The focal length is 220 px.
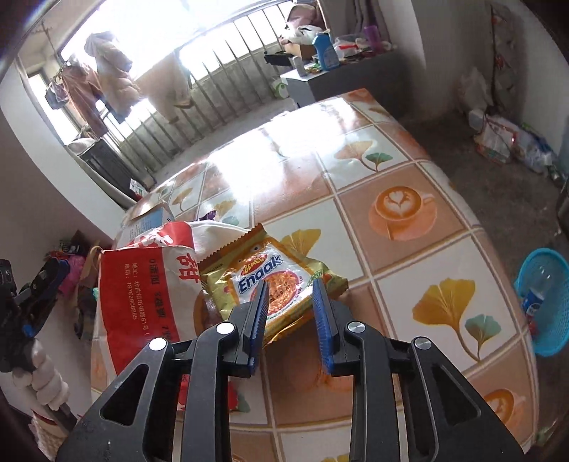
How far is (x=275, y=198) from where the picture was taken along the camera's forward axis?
10.83 inches

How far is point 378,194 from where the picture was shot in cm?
21.4

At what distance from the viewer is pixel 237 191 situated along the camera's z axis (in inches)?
12.57

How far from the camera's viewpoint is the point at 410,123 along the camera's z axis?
3.170ft

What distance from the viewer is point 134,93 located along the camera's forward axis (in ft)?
3.656

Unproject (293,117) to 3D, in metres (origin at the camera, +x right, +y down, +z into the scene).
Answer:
(0.003, -0.234, 0.390)

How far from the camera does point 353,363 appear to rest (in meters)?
0.066

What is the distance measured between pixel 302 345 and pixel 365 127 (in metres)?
0.302

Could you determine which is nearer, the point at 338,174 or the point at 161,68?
the point at 338,174

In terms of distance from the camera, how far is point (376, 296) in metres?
0.162

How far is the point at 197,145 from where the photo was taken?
2019 millimetres

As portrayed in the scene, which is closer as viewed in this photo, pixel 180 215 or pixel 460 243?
pixel 460 243

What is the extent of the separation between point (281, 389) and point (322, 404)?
0.122 feet

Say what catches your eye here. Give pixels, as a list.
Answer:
- blue basket (554, 302)
- yellow Enaak packet (274, 280)
- white knitted sleeve (42, 372)

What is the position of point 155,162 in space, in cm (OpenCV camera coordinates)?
(-161.3, -85.9, 211.5)

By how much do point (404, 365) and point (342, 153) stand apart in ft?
0.863

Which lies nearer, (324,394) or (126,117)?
(324,394)

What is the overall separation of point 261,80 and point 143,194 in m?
1.572
